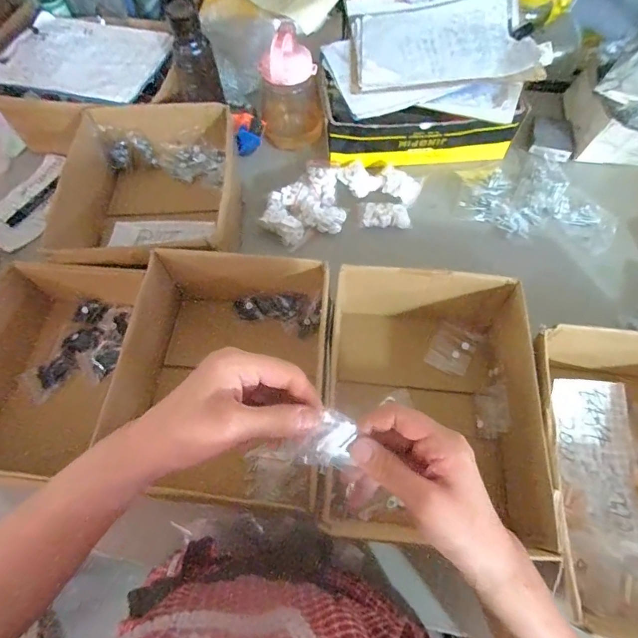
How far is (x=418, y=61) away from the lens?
690mm

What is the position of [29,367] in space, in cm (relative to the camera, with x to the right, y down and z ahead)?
(-44.7, 7.5, 60.5)

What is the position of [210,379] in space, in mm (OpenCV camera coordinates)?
(-75, 41, 270)

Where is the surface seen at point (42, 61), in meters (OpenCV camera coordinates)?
(-0.510, -0.475, 0.722)

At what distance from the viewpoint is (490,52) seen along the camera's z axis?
67.8 cm

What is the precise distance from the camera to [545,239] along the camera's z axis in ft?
2.171

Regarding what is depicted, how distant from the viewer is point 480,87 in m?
0.675

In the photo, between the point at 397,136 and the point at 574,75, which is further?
the point at 574,75

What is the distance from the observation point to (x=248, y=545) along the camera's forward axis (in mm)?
438

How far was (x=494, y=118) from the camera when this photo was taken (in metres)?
0.660

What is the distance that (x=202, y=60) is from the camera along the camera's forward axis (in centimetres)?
68.3

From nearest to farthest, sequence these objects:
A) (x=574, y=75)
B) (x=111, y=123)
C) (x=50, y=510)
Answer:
1. (x=50, y=510)
2. (x=111, y=123)
3. (x=574, y=75)

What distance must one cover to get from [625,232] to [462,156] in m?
0.310

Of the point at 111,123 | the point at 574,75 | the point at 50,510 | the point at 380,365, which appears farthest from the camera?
the point at 574,75

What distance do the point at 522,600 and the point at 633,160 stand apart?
78.5cm

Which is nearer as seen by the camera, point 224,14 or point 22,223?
point 22,223

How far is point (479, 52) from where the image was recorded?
2.237 ft

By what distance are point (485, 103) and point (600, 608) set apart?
71.9 centimetres

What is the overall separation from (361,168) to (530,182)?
0.309 m

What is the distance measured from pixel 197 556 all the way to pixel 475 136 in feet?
2.481

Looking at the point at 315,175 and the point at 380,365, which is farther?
the point at 315,175

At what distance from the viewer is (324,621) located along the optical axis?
28.1 cm

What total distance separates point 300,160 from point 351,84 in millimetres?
168
